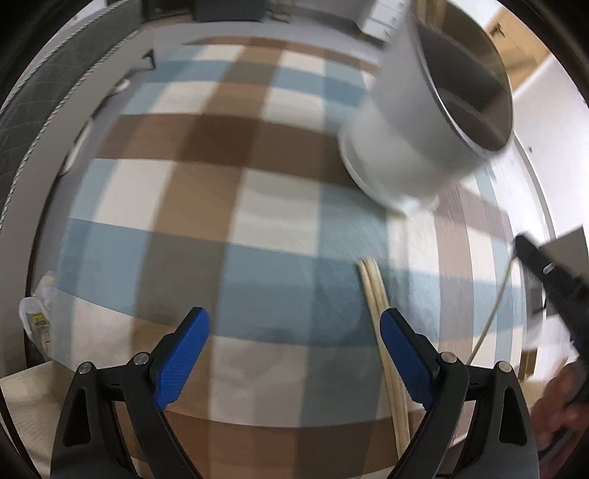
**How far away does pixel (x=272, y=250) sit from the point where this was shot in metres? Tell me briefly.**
I'd estimate 0.159 metres.

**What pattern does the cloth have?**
It has a checked pattern of blue, brown and cream.

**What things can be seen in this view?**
Checked cloth, grey container, thin pale sticks, black gripper with blue pads, part of a hand

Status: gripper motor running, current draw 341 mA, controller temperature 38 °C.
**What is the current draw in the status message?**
The current draw is 341 mA.

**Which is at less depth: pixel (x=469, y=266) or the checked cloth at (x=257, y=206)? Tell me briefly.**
That's the checked cloth at (x=257, y=206).

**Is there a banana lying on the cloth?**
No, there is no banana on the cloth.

